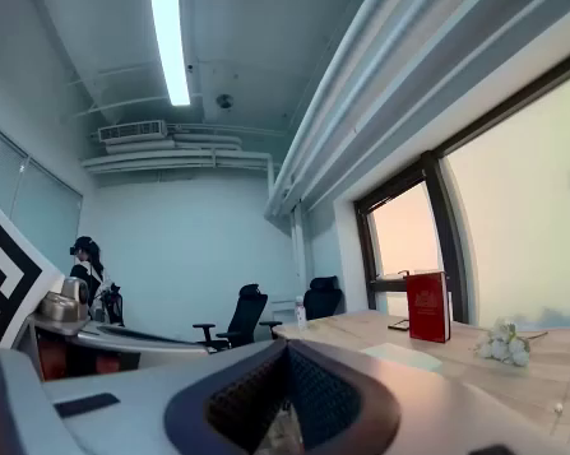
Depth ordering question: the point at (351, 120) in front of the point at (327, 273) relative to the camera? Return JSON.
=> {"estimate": true}
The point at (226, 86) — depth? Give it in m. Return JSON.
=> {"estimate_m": 2.09}
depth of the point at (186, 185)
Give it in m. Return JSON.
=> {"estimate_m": 2.78}
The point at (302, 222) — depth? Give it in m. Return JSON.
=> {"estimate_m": 2.57}
